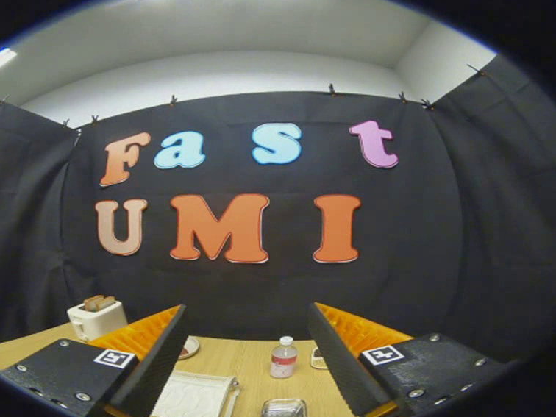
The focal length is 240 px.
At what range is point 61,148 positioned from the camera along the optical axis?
0.781 meters

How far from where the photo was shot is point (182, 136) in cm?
82.8

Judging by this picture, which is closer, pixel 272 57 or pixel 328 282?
pixel 328 282

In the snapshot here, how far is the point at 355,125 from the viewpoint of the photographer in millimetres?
834

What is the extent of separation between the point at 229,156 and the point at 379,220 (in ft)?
1.855

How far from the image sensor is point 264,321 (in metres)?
0.686

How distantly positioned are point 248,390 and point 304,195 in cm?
65.7

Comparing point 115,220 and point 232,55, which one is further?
point 232,55

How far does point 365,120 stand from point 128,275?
1.113m

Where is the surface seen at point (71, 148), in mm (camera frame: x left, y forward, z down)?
(1001, 839, -381)

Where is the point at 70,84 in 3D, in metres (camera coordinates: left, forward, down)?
(1.544, 1.094, -1.205)

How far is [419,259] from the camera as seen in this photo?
73.0 cm

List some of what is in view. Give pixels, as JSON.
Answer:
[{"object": "clear glass dish", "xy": [282, 414]}]

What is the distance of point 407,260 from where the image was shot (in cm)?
73.0

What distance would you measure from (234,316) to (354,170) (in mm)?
681

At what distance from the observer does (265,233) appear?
0.746 metres

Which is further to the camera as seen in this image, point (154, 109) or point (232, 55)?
point (232, 55)

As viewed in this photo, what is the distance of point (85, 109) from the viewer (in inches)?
41.10
